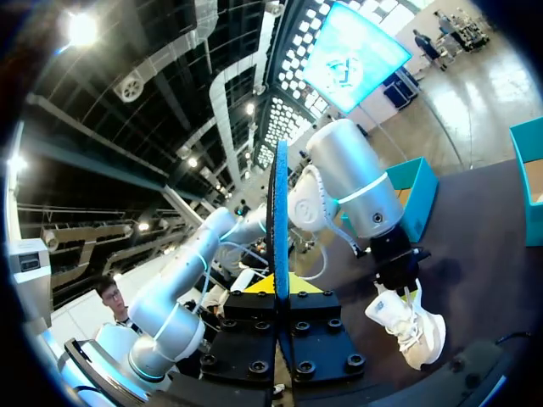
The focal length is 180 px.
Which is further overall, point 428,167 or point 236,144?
point 236,144

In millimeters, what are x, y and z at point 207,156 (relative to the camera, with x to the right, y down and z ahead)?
(-3272, -2249, 6986)

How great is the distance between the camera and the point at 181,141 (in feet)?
17.190

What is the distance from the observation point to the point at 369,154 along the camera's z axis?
0.787 feet

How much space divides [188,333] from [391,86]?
6063 mm

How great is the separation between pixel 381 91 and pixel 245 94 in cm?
517.4

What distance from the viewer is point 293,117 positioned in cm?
695.3

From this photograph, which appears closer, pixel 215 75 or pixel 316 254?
pixel 316 254

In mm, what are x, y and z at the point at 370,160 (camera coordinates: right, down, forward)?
(129, -72, 238)

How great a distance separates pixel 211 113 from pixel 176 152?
1.858m

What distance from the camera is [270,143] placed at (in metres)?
7.575

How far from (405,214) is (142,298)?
72.7 cm

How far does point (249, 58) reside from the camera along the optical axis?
160.17 inches

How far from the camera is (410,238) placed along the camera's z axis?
485 millimetres

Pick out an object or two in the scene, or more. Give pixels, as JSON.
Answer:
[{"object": "insole", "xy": [280, 213]}]

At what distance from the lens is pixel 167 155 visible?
17.088 ft

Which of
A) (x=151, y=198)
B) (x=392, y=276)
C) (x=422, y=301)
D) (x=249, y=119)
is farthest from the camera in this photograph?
(x=249, y=119)

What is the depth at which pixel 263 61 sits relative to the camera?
186.07 inches
